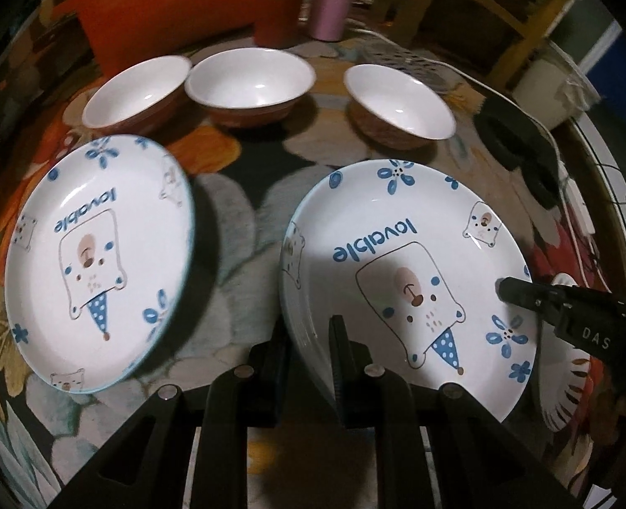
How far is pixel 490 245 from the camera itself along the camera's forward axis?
16.8cm

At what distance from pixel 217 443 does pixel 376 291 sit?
0.415 ft

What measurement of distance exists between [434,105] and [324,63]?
6.45 inches

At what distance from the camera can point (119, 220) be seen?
0.15m

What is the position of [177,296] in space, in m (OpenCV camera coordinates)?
(-0.069, 0.021, 0.117)

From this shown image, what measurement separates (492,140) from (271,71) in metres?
0.30

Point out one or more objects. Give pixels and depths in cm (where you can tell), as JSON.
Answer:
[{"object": "pink cup", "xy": [331, 10]}, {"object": "white plate", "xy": [398, 247], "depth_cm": 17.0}, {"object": "red box", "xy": [149, 18]}]

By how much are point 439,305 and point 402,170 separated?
97mm

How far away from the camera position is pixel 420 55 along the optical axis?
36.7 cm

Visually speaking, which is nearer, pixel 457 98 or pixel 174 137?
pixel 174 137

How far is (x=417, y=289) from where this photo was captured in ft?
0.52

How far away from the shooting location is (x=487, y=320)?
0.509 feet

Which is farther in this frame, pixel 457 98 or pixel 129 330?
pixel 457 98

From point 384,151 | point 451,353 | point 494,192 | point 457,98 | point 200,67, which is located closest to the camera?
point 451,353

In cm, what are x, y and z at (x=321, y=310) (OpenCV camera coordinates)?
(0.5, 3.1, 13.8)

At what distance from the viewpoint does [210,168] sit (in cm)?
18.9

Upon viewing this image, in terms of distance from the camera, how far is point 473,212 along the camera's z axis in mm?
170

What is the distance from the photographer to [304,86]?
18.1 cm
